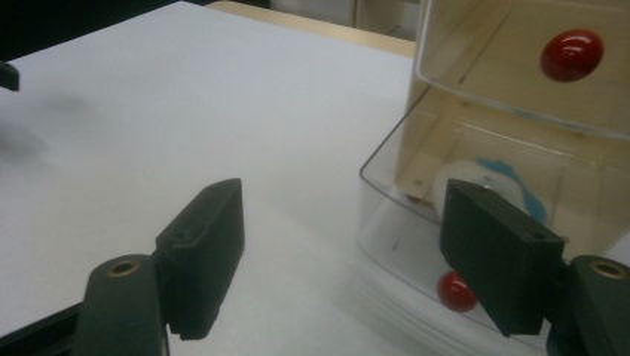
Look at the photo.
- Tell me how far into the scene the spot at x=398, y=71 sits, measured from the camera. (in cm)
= 39.0
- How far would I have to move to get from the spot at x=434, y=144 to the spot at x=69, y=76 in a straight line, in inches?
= 17.6
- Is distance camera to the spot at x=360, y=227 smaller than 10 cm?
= No.
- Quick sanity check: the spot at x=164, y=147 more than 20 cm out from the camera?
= Yes.
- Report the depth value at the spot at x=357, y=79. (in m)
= 0.381
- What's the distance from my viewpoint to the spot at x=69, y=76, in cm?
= 40.7
